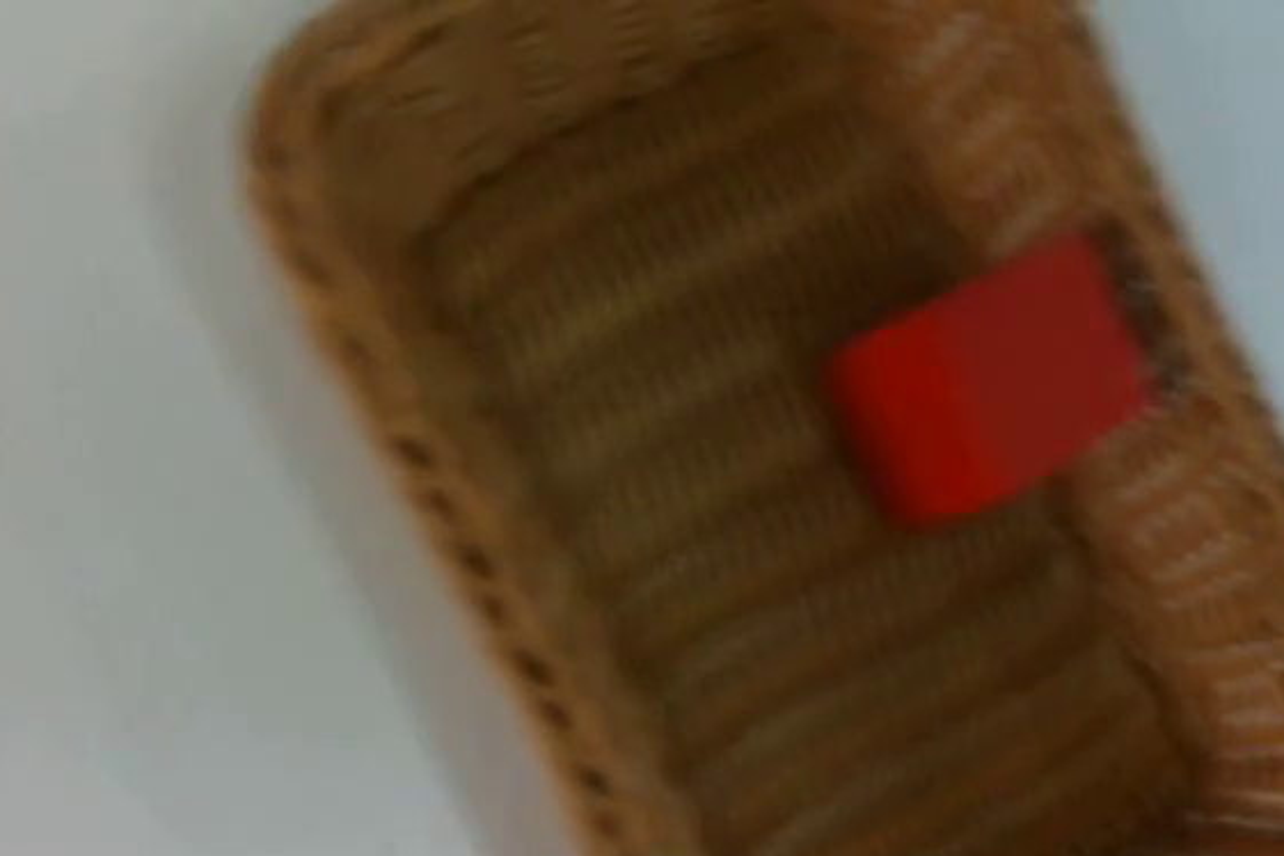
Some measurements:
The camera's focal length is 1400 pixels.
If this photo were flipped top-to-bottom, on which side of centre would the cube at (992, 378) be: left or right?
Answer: right
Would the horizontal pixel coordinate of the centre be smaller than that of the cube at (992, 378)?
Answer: yes
